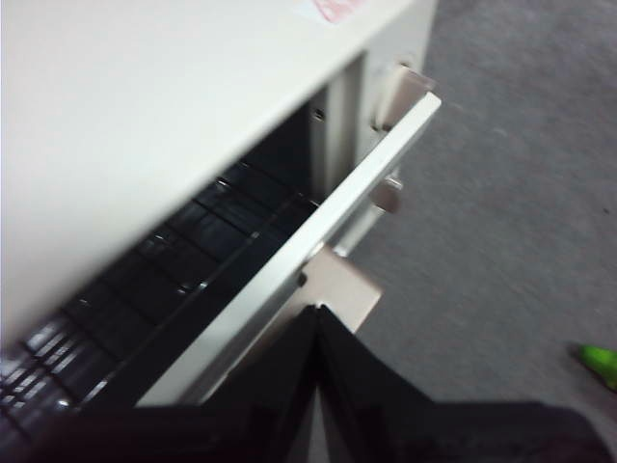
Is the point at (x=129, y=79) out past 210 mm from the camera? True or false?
false

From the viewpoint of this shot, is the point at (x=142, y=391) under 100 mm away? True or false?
false

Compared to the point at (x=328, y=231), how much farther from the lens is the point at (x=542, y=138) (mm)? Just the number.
273

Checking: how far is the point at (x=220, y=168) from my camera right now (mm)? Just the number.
147

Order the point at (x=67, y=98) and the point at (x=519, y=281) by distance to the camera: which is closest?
point at (x=67, y=98)

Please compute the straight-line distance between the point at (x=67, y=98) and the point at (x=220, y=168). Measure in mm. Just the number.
66

